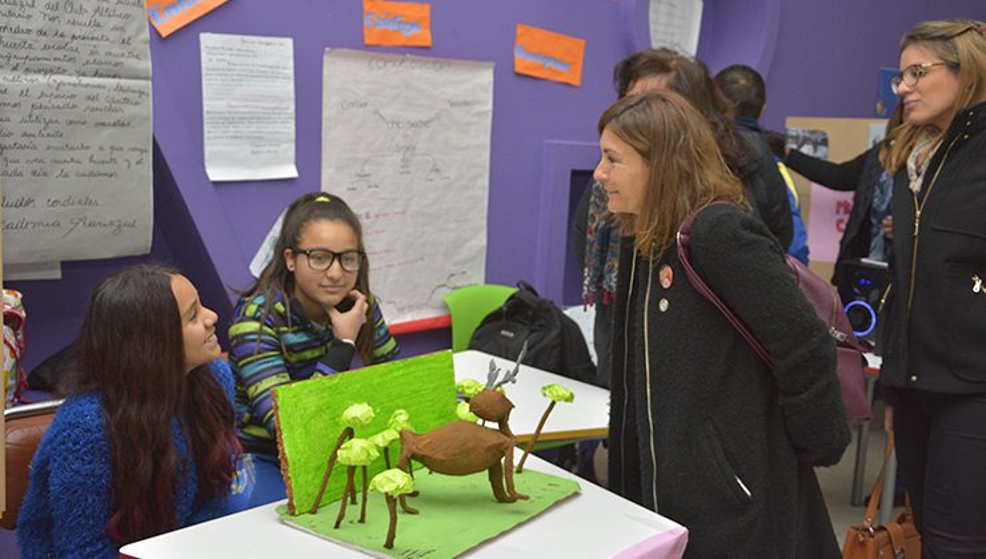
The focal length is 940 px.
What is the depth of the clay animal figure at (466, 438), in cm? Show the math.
Opposite edges: (494, 363), (494, 498)
True size ≈ 22.5 cm
Apparent size = 498 − 363 = 135 px
Distance = focal length × true size / apparent size = 940 × 22.5 / 135 = 156.7 cm
